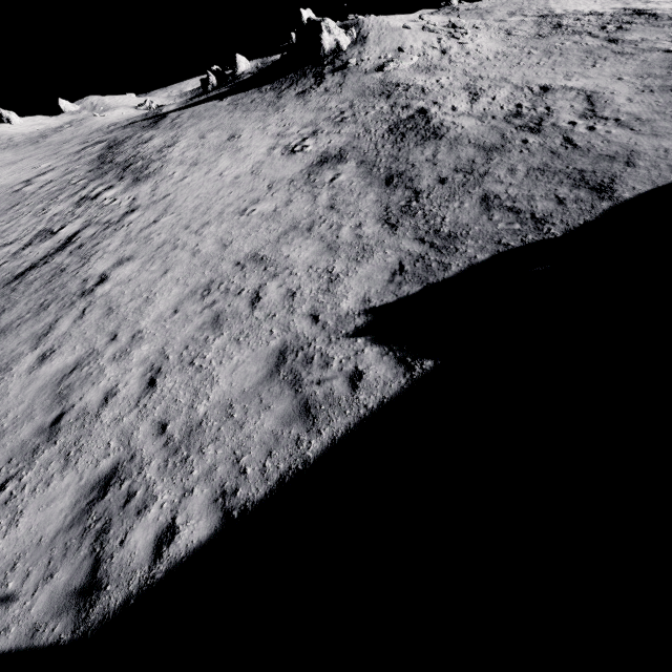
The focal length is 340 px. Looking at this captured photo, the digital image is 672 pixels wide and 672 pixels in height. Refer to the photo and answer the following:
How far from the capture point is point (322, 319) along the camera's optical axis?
27.4ft

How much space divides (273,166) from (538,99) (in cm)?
1309

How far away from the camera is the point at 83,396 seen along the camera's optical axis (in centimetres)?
803

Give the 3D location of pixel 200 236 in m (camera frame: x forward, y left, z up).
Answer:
(12.64, 5.12, 3.73)

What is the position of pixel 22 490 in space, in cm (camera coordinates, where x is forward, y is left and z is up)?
(647, 604, -298)

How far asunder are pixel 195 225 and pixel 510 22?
32882mm

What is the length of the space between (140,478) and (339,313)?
537cm

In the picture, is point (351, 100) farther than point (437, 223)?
Yes

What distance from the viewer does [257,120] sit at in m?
22.2

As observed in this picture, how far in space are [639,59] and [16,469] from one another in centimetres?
2912

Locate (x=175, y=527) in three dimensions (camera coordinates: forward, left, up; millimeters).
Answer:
(5363, 2556, -3059)

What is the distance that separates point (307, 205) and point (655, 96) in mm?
14613

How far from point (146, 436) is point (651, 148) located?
1623cm

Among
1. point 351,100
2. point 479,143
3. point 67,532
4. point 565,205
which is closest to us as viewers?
point 67,532

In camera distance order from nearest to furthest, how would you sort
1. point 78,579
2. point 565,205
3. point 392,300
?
1. point 78,579
2. point 392,300
3. point 565,205

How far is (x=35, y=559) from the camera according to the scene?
18.0ft

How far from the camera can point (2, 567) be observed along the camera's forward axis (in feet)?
18.1

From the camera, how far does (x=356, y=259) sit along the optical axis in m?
9.88

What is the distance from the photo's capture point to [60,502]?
6164mm

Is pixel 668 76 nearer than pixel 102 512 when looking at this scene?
No

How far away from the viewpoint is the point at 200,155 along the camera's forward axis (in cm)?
1936

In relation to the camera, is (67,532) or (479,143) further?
(479,143)

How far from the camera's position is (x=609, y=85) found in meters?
15.4
